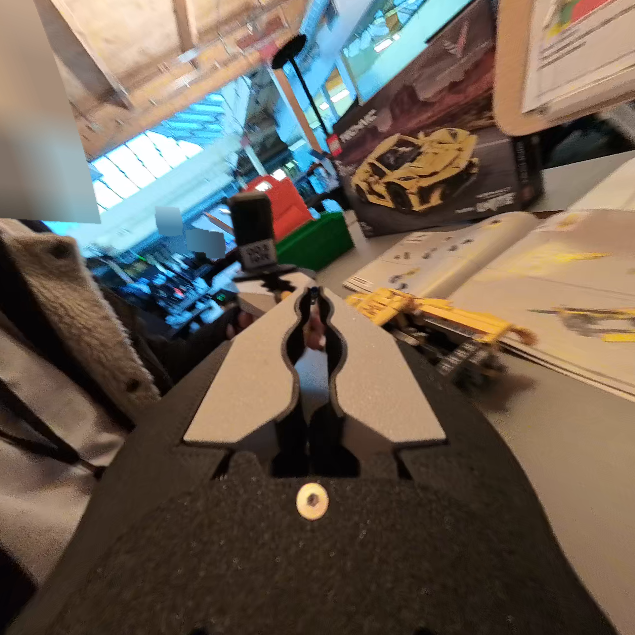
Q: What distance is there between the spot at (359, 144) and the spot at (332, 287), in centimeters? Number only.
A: 30
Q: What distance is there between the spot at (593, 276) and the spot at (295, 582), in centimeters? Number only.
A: 33
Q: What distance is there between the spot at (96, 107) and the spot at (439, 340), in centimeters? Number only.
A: 588
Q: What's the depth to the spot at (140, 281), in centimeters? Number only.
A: 472
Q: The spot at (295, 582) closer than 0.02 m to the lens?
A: no
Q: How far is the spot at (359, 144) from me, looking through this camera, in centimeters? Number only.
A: 56
